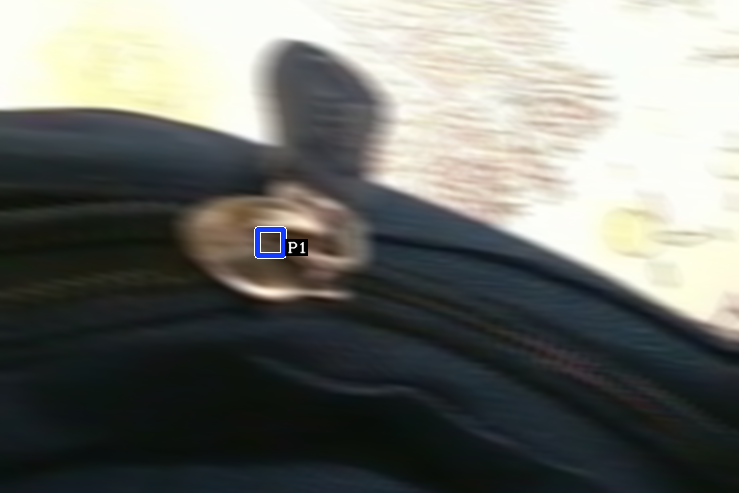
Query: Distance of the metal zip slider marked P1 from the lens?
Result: 103 millimeters
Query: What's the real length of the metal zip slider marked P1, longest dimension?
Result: 16 millimeters
